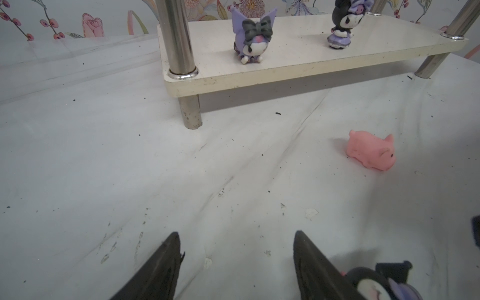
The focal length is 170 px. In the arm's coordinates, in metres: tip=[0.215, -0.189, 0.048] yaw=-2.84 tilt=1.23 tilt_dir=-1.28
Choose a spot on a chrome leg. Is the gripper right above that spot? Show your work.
Chrome leg: pixel (189, 102)
Going straight down, the gripper lands at: (233, 261)
Gap right in the picture: about -0.051 m
Gap up in the picture: about 0.134 m
Picture right, in the arm's axes = (cos(yaw), sin(yaw)) = (cos(-2.84), sin(-2.84)) = (-0.955, -0.297)
Picture up, in the arm's axes = (-sin(yaw), cos(yaw)) = (0.297, -0.955)
Move = gap right * picture right + gap up * picture up = -0.051 * (-0.955, -0.297) + 0.134 * (0.297, -0.955) = (0.089, -0.113) m
Target = tip + move = (0.215, -0.189) + (0.089, -0.113) = (0.304, -0.302) m
Distance to move = sqrt(0.089^2 + (-0.113)^2) = 0.144 m
Lined up (within 0.02 m)? 0.144 >= 0.02, so no
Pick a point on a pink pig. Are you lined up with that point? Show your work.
Pink pig: pixel (374, 150)
Going straight down, the gripper lands at: (233, 261)
Gap right in the picture: about 0.142 m
Gap up in the picture: about 0.086 m
Picture right, in the arm's axes = (cos(yaw), sin(yaw)) = (cos(-2.84), sin(-2.84)) = (-0.955, -0.297)
Picture up, in the arm's axes = (-sin(yaw), cos(yaw)) = (0.297, -0.955)
Move = gap right * picture right + gap up * picture up = 0.142 * (-0.955, -0.297) + 0.086 * (0.297, -0.955) = (-0.110, -0.124) m
Target = tip + move = (0.215, -0.189) + (-0.110, -0.124) = (0.105, -0.313) m
Distance to move = sqrt((-0.110)^2 + (-0.124)^2) = 0.166 m
Lined up (within 0.02 m)? 0.166 >= 0.02, so no
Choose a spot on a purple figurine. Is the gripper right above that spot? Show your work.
Purple figurine: pixel (254, 33)
Going straight down, the gripper lands at: (233, 261)
Gap right in the picture: about 0.015 m
Gap up in the picture: about 0.153 m
Picture right, in the arm's axes = (cos(yaw), sin(yaw)) = (cos(-2.84), sin(-2.84)) = (-0.955, -0.297)
Picture up, in the arm's axes = (-sin(yaw), cos(yaw)) = (0.297, -0.955)
Move = gap right * picture right + gap up * picture up = 0.015 * (-0.955, -0.297) + 0.153 * (0.297, -0.955) = (0.031, -0.151) m
Target = tip + move = (0.215, -0.189) + (0.031, -0.151) = (0.246, -0.340) m
Distance to move = sqrt(0.031^2 + (-0.151)^2) = 0.154 m
Lined up (within 0.02 m)? 0.154 >= 0.02, so no
